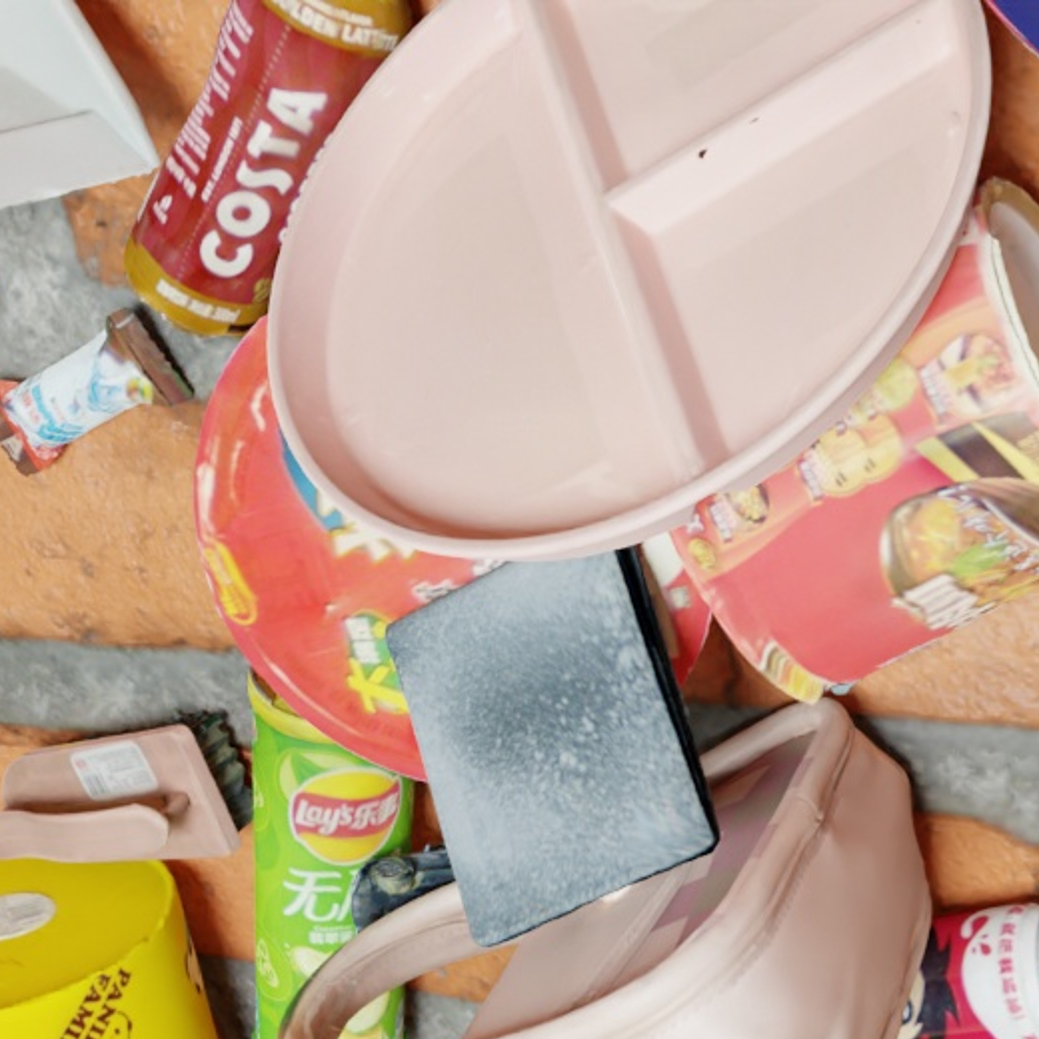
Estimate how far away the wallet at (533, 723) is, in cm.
60.0
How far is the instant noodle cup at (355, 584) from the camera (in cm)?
65.2
